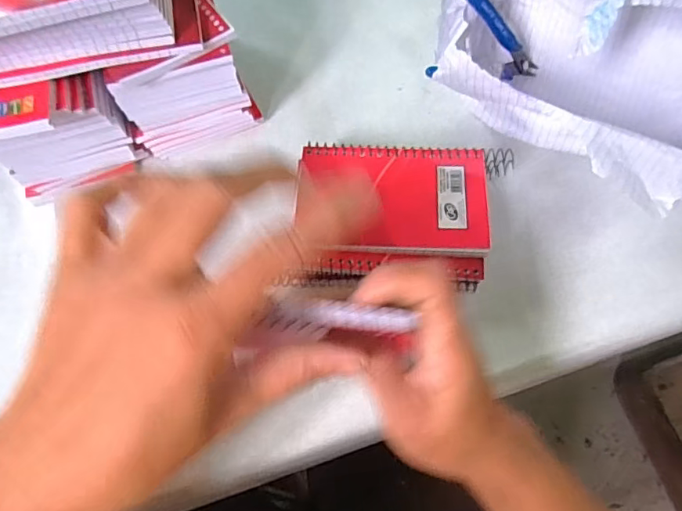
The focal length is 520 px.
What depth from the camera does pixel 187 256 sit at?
6.94 inches

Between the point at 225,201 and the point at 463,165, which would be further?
the point at 463,165

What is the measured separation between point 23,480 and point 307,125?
317mm

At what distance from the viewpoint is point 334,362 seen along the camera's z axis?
20.4 centimetres

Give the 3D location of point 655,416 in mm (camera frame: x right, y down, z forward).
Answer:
(601, 308, 952)

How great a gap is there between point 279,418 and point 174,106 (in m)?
0.225

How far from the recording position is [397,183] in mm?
357

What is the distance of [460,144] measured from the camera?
40.9 centimetres

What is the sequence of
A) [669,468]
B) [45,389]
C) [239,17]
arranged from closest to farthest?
[45,389] → [239,17] → [669,468]

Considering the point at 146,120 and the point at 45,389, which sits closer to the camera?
the point at 45,389

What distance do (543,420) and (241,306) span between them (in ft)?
3.544

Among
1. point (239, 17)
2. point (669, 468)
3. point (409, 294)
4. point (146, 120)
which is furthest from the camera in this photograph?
point (669, 468)

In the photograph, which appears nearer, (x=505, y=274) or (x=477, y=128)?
(x=505, y=274)

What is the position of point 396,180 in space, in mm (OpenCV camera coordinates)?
(39, -53, 358)

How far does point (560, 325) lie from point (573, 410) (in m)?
0.865

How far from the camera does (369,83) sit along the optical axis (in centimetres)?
44.1

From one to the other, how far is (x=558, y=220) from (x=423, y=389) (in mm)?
210

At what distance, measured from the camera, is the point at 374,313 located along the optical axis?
0.679 feet

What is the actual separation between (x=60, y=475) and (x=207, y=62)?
0.859ft

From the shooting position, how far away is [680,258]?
35.8cm

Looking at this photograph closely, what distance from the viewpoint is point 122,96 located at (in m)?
0.344

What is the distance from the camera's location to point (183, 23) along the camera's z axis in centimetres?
34.0

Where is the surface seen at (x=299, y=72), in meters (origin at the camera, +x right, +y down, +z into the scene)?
(-0.036, -0.160, 0.448)
